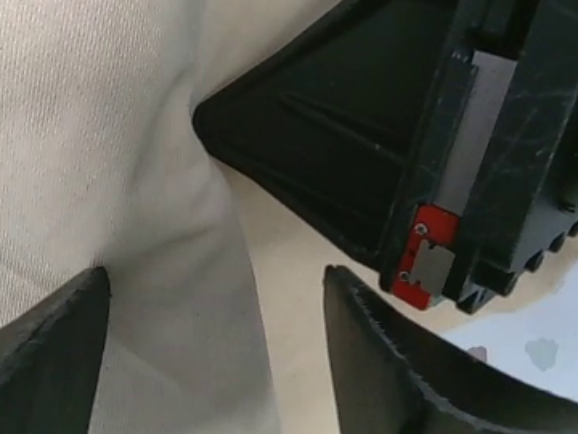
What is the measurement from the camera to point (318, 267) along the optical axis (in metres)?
0.214

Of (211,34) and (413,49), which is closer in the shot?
(413,49)

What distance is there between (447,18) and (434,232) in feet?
0.152

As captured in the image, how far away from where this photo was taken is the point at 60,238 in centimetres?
13.8

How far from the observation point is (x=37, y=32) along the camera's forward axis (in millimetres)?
119

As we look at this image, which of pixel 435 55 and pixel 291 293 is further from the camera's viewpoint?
pixel 291 293

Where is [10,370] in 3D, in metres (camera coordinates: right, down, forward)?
(-0.038, 0.021, 0.085)

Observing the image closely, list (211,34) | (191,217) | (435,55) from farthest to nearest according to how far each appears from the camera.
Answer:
(211,34) > (191,217) > (435,55)

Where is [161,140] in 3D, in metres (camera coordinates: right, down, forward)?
(-0.031, -0.018, 0.147)

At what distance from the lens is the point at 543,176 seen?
10.4cm

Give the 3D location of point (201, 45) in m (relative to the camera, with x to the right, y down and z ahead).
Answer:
(-0.027, -0.052, 0.185)

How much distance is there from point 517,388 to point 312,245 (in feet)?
0.434

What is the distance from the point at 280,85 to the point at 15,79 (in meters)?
0.066

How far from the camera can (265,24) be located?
18.8 centimetres

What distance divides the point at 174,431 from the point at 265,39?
0.114m

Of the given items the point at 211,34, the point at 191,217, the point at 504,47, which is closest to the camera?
the point at 504,47

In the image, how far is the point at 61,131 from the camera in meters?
0.130

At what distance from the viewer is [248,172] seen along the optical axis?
17.1 centimetres

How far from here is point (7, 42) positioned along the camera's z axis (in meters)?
0.117

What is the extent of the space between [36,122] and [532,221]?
3.86 inches

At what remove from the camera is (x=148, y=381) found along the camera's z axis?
15.6cm

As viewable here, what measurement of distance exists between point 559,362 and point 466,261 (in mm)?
161

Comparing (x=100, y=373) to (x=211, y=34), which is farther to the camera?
(x=211, y=34)
